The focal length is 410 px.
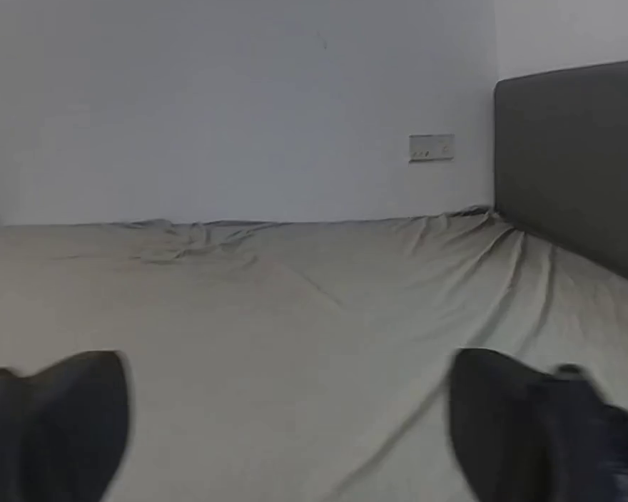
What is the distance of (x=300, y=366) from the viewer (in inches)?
24.41

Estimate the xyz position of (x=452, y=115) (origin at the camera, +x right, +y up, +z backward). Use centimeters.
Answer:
(51.6, 48.4, -137.7)

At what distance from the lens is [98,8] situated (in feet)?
3.76

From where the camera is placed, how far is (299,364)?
627mm

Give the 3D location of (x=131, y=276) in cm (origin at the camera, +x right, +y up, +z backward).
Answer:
(-45.2, -7.6, -95.0)

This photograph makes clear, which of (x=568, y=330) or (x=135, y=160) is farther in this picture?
(x=135, y=160)

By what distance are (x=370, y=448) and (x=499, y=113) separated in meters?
1.26

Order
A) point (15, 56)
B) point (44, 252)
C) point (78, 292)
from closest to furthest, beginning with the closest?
point (78, 292) < point (44, 252) < point (15, 56)

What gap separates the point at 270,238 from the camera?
4.116ft

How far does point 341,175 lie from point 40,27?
130.3 centimetres

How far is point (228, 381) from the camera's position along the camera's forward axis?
57.7cm

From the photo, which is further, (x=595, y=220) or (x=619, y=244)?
(x=595, y=220)

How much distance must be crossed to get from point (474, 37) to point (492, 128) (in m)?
0.36

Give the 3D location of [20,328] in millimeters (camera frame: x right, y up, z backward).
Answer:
(-569, -180, -659)

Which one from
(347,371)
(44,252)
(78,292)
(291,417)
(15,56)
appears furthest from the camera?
(15,56)

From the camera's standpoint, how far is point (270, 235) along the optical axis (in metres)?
1.29

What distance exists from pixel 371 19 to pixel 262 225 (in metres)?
0.83

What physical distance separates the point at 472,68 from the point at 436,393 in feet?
4.09

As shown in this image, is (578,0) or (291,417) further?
(578,0)

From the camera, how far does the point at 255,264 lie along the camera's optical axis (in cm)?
105.1

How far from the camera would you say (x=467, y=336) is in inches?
26.41

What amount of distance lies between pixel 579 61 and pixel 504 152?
0.45 m

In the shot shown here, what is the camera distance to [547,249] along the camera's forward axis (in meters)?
1.02
